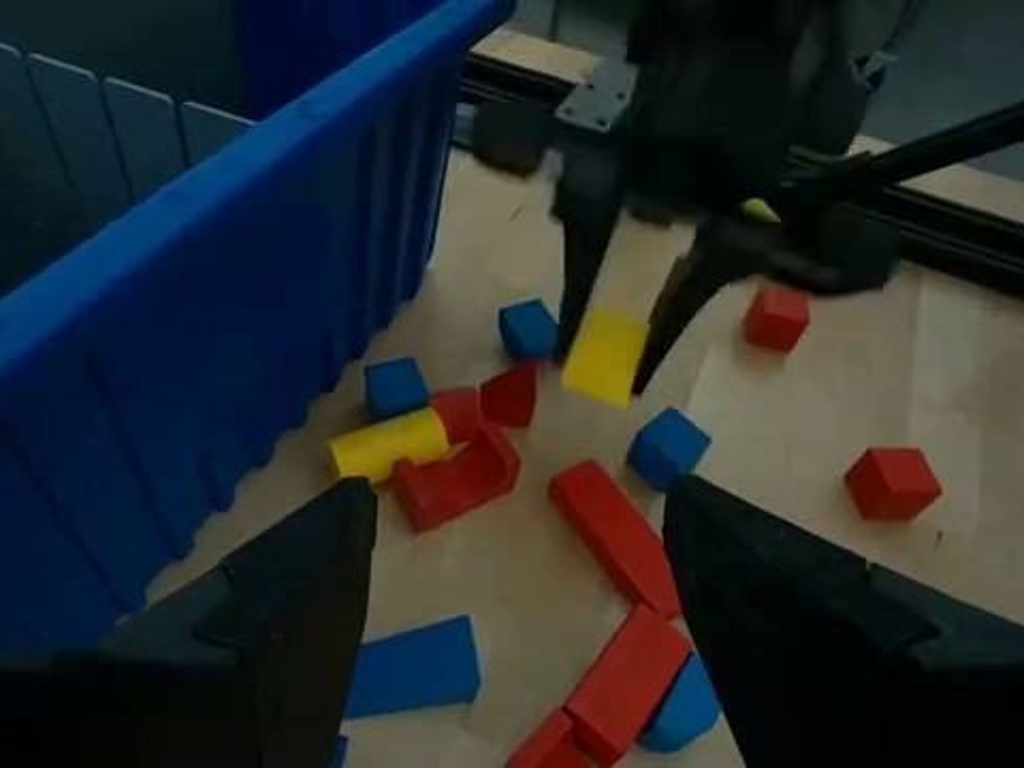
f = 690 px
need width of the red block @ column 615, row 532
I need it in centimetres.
3.2 cm
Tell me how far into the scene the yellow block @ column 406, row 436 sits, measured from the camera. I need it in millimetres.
364 mm
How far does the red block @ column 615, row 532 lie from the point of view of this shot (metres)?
0.353 m
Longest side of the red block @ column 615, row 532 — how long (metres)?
0.090 m
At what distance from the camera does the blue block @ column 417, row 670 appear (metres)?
0.302 m
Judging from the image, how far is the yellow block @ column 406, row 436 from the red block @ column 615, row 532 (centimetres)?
11.9 cm
